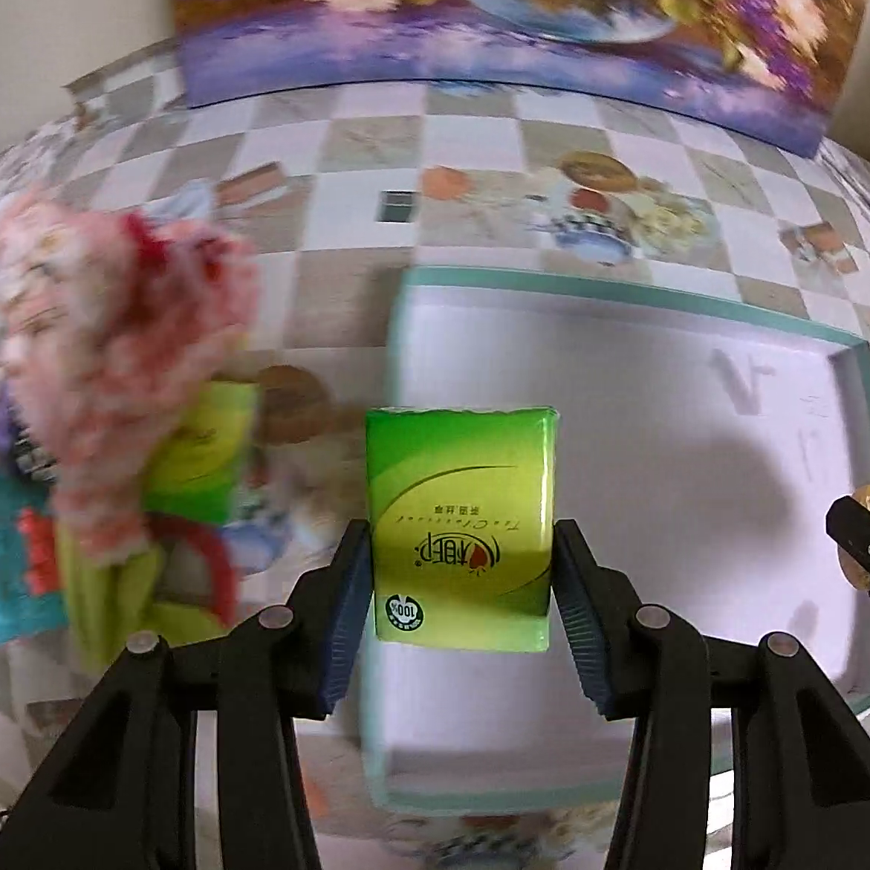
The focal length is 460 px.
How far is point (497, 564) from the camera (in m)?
0.10
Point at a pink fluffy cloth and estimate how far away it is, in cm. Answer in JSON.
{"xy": [119, 351], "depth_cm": 13.5}
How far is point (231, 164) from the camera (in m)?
0.26
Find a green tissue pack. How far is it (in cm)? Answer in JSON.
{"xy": [461, 529], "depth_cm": 10.5}
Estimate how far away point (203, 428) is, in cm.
17.7
